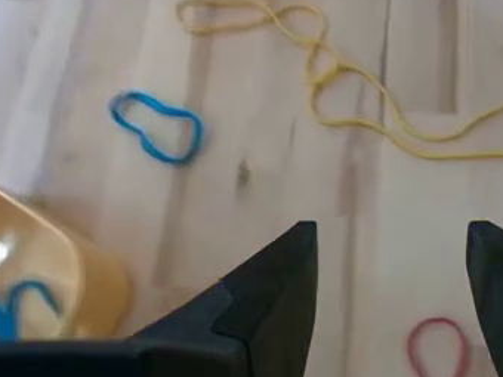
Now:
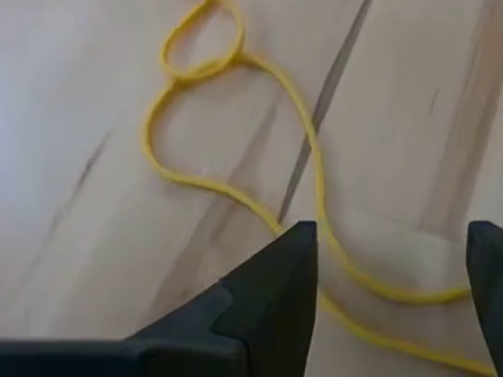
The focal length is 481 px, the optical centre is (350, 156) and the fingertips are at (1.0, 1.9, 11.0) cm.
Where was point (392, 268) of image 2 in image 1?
[434, 129]
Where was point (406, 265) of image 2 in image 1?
[439, 126]
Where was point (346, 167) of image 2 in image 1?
[402, 96]
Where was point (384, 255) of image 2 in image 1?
[428, 125]
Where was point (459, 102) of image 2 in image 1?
[441, 56]
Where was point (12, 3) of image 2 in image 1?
[225, 74]
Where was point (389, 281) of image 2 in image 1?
[434, 134]
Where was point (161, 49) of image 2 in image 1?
[303, 73]
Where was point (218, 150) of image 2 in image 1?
[344, 107]
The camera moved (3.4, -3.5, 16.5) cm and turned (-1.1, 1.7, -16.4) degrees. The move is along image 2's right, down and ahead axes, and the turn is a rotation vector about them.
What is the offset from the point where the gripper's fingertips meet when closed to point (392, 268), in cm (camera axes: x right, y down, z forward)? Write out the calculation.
In image 1: (434, 129)
Lens distortion: small
Corrected for the turn = (434, 129) rotated by (1.1, -1.7, 16.4) degrees = (425, 143)
Disparity in y = 143 - 268 = -125 px
Pixels from centre = 143 - 156 = -13 px
Depth = (focal length × move down - pixels from centre × move ahead) / disparity = (481 × (-3.5) - (-13) × 16.5) / (-125) = (-1683.5 - (-214.5)) / (-125) = -1469 / (-125) = 11.8 cm
Right of the camera = (x - centre x) × depth / focal length = (392 - 350) × 11.8 / 481 = 1.0 cm
Down from the camera = (y - centre y) × depth / focal length = (268 - 156) × 11.8 / 481 = 2.7 cm
Offset = (right, down, depth) - fingertips = (1.0, 2.7, 11.8) - (1.0, 1.9, 11.0) = (0.0, 0.8, 0.8) cm
If I closed now, would that point be between the fingertips? maybe
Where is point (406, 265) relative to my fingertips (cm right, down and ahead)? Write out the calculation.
In image 1: (439, 126)
Lens distortion: small
Corrected for the turn = (439, 126) rotated by (1.1, -1.7, 16.4) degrees = (431, 141)
Disparity in y = 141 - 265 = -124 px
Pixels from centre = 141 - 156 = -15 px
Depth = (focal length × move down - pixels from centre × move ahead) / disparity = (481 × (-3.5) - (-15) × 16.5) / (-124) = (-1683.5 - (-247.5)) / (-124) = -1436 / (-124) = 11.6 cm
Right of the camera = (x - centre x) × depth / focal length = (406 - 350) × 11.6 / 481 = 1.4 cm
Down from the camera = (y - centre y) × depth / focal length = (265 - 156) × 11.6 / 481 = 2.6 cm
Offset = (right, down, depth) - fingertips = (1.4, 2.6, 11.6) - (1.0, 1.9, 11.0) = (0.4, 0.7, 0.6) cm
If I closed now, would that point be between the fingertips? yes
